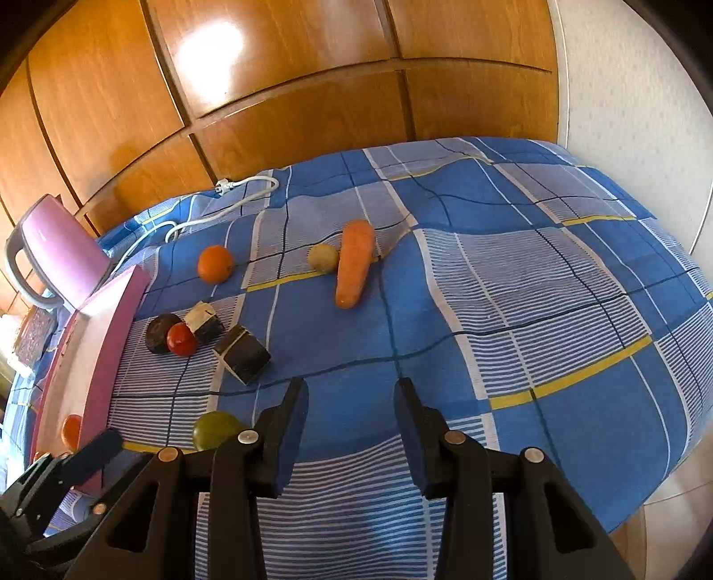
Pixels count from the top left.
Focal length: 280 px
Tell me the distance between the camera and the spot at (555, 203). Report lengths in cm. -> about 23.6 centimetres
distance camera the spot at (552, 383)
Report lengths in cm. -> about 12.3 centimetres
Could you figure out which of the spot at (261, 424) and the spot at (507, 348) is farther away? -> the spot at (507, 348)
What is the depth value of the spot at (126, 256) (cm)? -> about 39.1 centimetres
What's the camera's distance to the spot at (408, 197) (cm)? -> about 28.7 centimetres
